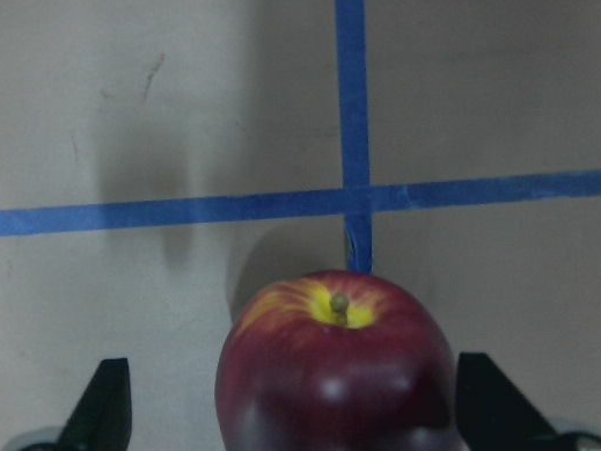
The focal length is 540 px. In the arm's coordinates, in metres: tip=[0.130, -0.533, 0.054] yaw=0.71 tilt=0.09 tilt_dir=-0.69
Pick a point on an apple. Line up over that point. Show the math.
Apple: at (336, 363)
Spot straight below the gripper: (290, 367)
Offset right in the picture ≈ 0.012 m
Offset up in the picture ≈ 0.007 m
Picture right, in the arm's axes = (cos(yaw), sin(yaw)) = (cos(0.71), sin(0.71)) = (0.758, 0.652)
Picture up, in the arm's axes = (-sin(yaw), cos(yaw)) = (-0.652, 0.758)
Move = offset right · picture right + offset up · picture up = 0.012 · (0.758, 0.652) + 0.007 · (-0.652, 0.758) = (0.005, 0.013) m
New position = tip + move = (0.130, -0.533) + (0.005, 0.013) = (0.135, -0.520) m
Length of the move = √(0.005² + 0.013²) = 0.014 m
Lined up before moving (within 0.02 m)? 0.014 < 0.02, so yes
